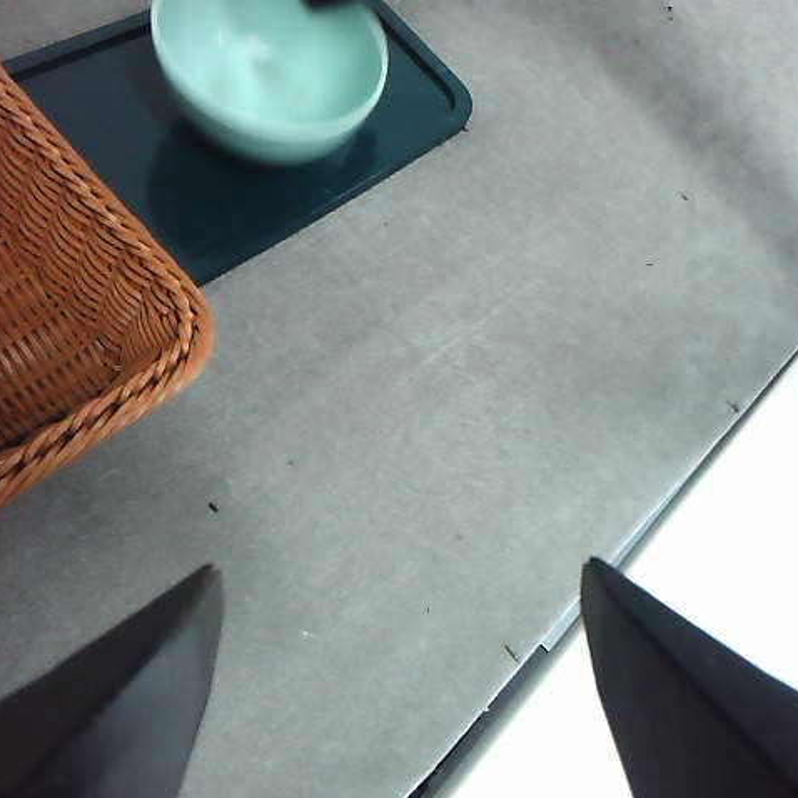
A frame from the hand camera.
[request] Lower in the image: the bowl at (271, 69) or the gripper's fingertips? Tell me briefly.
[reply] The gripper's fingertips are lower in the image.
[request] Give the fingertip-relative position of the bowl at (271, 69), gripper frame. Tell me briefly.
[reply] 8.0 cm to the left, 9.8 cm up and 38.6 cm forward in the hand's frame.
